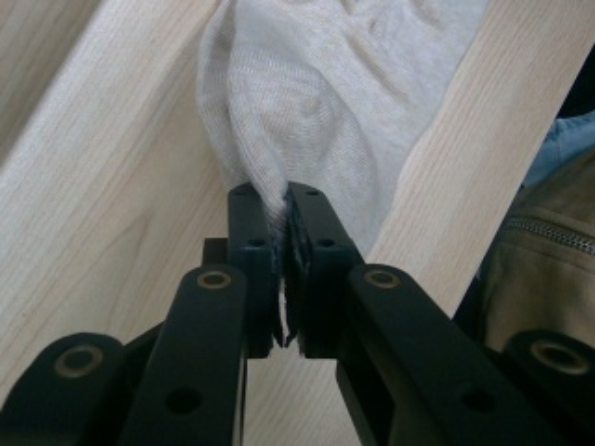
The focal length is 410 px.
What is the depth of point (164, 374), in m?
0.055
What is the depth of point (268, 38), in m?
0.134
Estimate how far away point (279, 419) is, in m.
0.153
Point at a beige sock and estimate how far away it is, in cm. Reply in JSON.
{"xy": [315, 103], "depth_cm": 13.3}
